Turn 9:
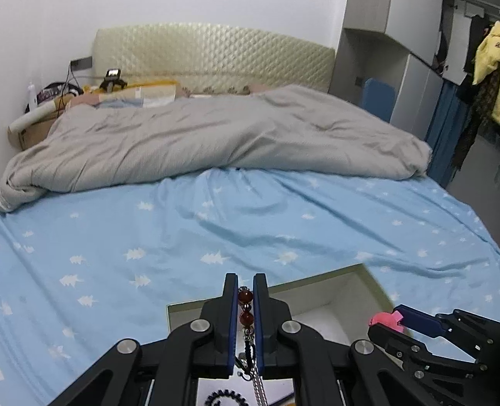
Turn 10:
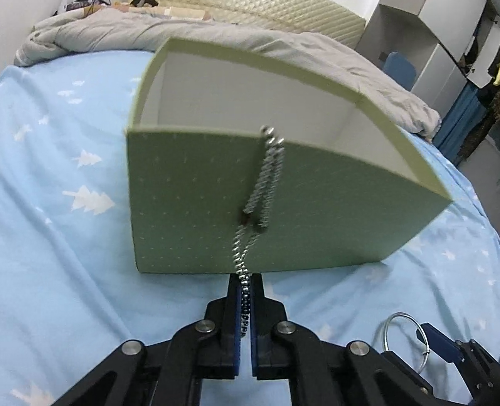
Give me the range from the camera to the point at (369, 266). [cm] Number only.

19.7

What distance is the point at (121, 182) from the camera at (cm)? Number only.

18.1

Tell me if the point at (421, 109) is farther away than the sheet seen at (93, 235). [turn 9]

Yes

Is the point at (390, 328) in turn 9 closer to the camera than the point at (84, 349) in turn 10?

No

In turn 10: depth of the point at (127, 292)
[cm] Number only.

12.5

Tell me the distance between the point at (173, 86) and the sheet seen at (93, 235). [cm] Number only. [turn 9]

103.3

